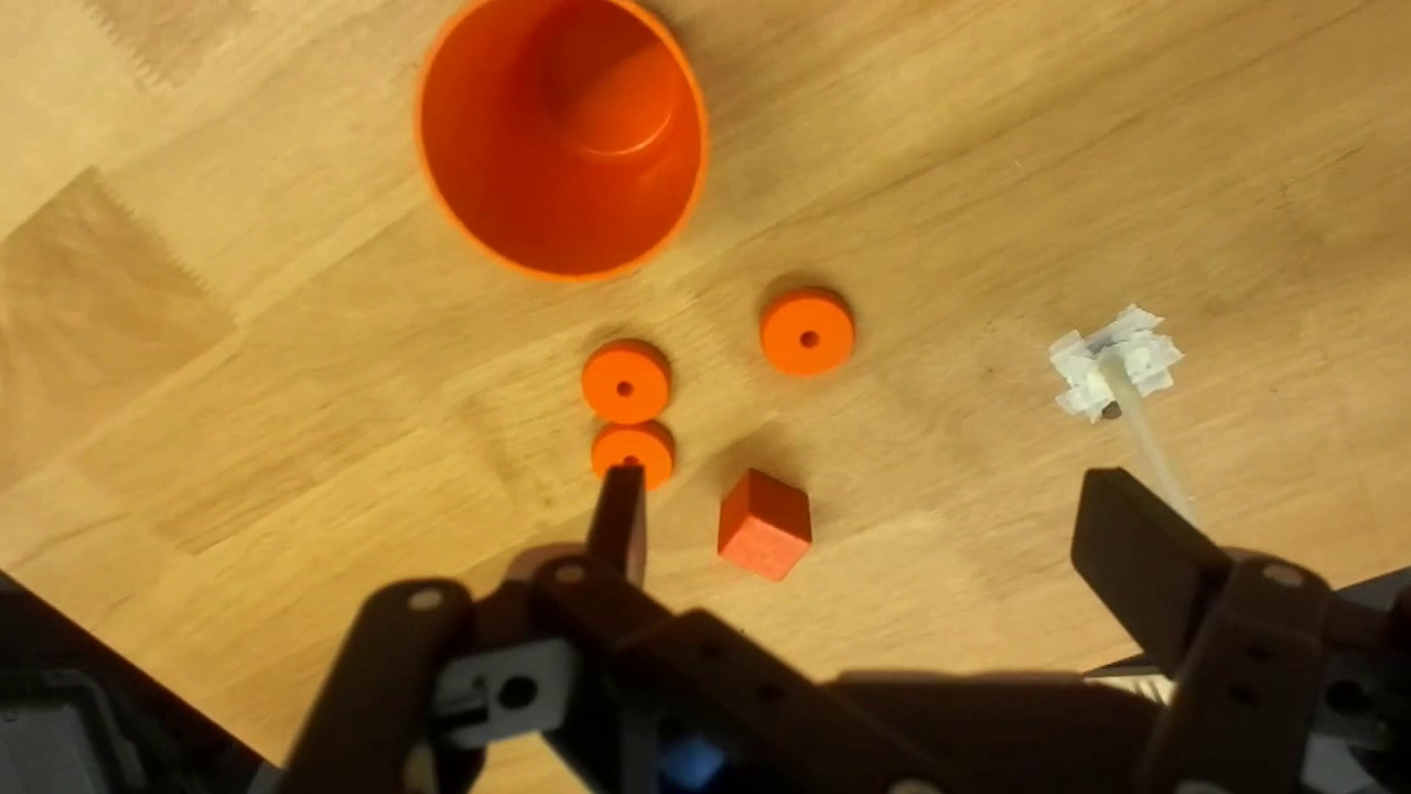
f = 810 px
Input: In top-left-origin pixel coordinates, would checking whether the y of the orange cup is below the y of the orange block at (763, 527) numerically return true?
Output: Yes.
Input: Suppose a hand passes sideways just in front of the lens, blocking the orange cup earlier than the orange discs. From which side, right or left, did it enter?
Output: Left.
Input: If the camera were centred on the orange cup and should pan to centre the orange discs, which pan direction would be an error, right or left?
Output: Left.
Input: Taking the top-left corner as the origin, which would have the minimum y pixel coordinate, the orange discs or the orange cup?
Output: The orange cup.
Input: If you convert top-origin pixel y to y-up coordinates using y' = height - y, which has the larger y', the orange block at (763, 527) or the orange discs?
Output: The orange discs.
